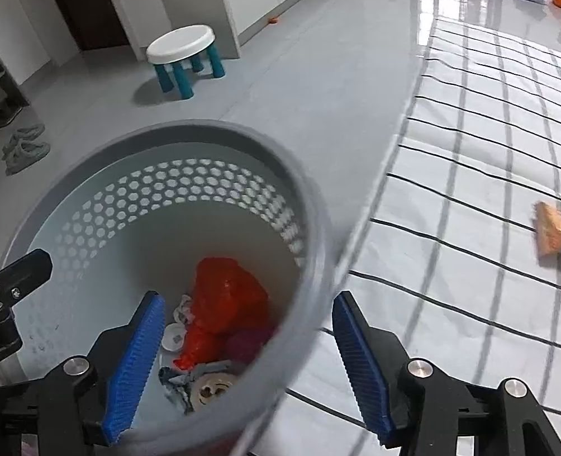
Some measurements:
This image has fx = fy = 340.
Prompt: please estimate depth for pixel (188, 386)
(in millimeters) No need to be exact.
Response: 375

Prompt: please estimate depth for pixel (348, 194)
(in millimeters) No need to be exact.
Response: 819

Prompt: please estimate depth for pixel (205, 176)
(in millimeters) No need to be exact.
Response: 315

Prompt: please estimate depth for pixel (136, 26)
(in millimeters) No need to be exact.
Response: 1351

Prompt: please estimate depth for pixel (165, 51)
(in millimeters) No need to be exact.
Response: 1041

Prompt: please estimate depth for pixel (131, 22)
(in millimeters) No need to be exact.
Response: 1335

